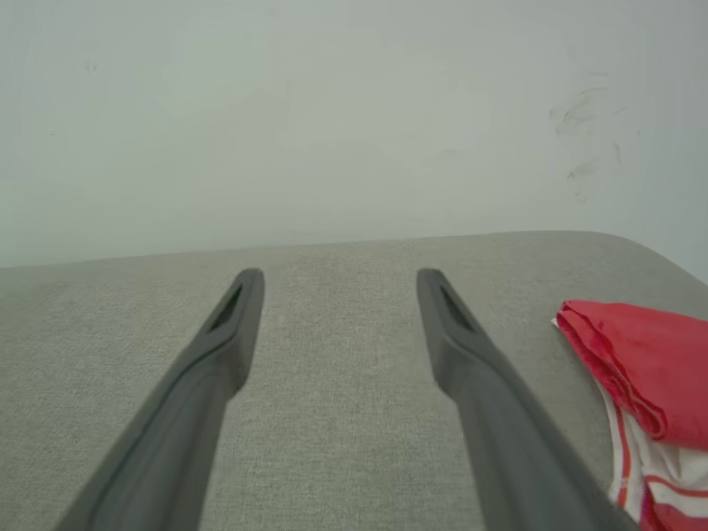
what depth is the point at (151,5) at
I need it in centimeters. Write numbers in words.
Fifty-two centimetres
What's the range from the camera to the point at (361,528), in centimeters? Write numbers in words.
Nineteen centimetres
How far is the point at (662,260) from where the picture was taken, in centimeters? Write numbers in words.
Forty-two centimetres
